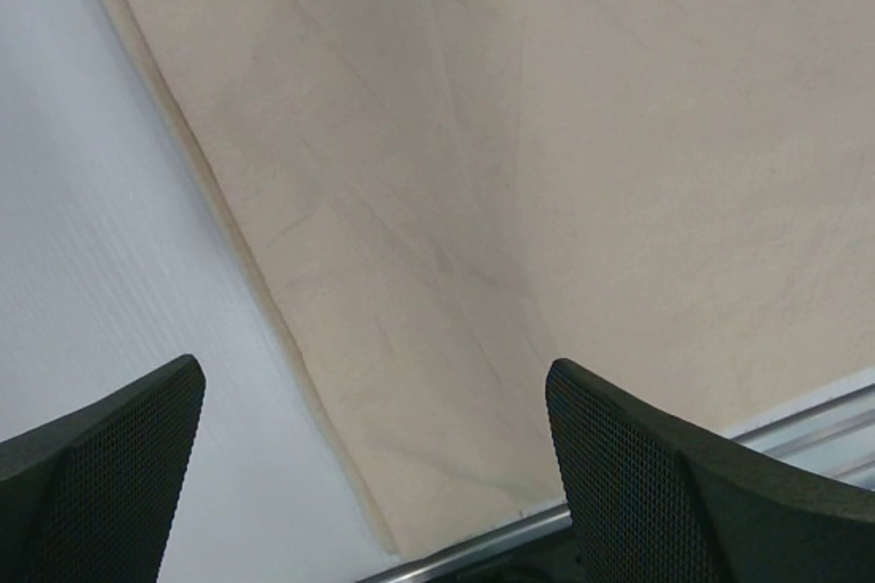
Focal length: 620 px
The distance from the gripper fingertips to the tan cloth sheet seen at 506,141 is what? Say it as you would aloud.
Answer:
seventeen centimetres
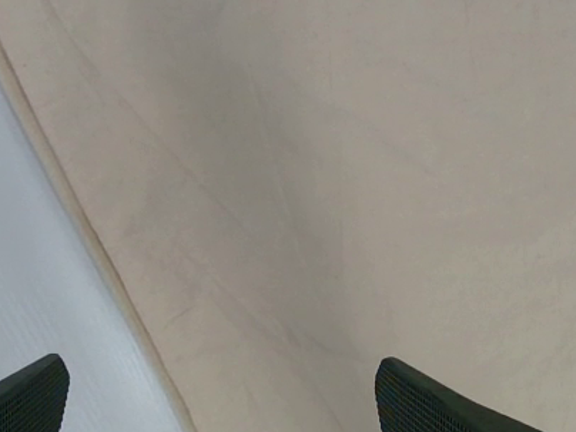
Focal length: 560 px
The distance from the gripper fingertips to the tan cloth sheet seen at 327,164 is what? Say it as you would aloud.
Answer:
twenty-two centimetres
